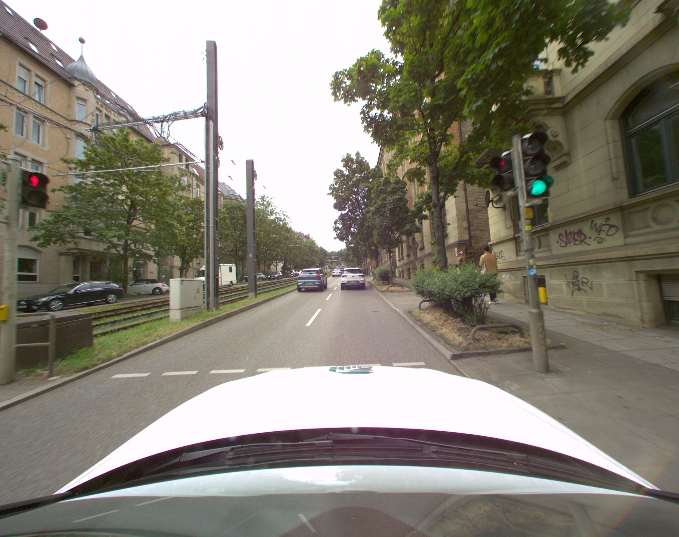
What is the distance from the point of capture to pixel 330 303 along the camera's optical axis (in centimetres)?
1163

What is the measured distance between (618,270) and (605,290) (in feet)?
1.73

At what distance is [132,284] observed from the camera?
2377cm

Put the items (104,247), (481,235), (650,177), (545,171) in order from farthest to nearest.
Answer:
(104,247) → (481,235) → (650,177) → (545,171)

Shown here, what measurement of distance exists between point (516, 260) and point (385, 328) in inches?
201

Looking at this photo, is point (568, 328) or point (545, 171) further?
point (568, 328)

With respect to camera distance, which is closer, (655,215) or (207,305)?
(655,215)

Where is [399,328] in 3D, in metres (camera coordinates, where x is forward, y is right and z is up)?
(6.75, 1.52, -1.49)

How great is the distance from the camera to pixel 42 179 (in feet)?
14.2

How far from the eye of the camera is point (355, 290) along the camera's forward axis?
19097mm

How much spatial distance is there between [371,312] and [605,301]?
588 centimetres

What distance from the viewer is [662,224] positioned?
441 centimetres

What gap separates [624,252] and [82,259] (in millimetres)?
33686

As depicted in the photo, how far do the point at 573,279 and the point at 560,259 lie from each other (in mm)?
546

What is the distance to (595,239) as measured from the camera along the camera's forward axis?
563 centimetres

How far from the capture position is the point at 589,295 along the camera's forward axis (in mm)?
5826

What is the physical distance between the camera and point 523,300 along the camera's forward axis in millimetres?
8174

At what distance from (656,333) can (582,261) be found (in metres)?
1.97

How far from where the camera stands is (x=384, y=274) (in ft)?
55.5

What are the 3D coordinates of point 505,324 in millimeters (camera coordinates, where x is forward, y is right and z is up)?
(4443, 2797, -928)

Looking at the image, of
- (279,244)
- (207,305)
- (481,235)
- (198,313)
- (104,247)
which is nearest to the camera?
(198,313)

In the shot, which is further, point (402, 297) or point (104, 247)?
point (104, 247)

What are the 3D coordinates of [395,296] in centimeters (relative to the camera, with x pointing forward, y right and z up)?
(1315, 275, -135)
